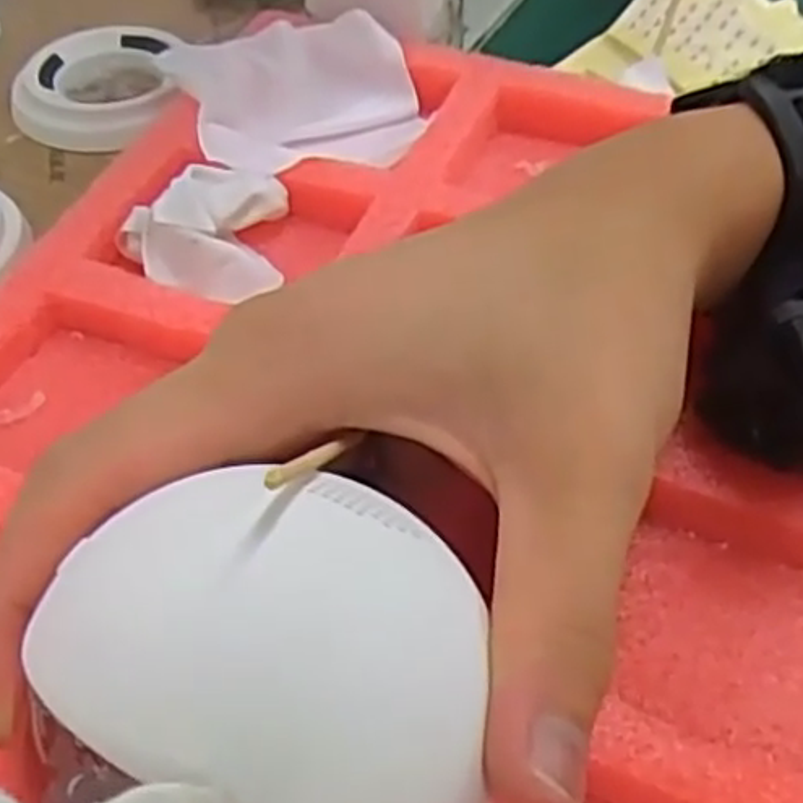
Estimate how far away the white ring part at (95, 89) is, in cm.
38.0
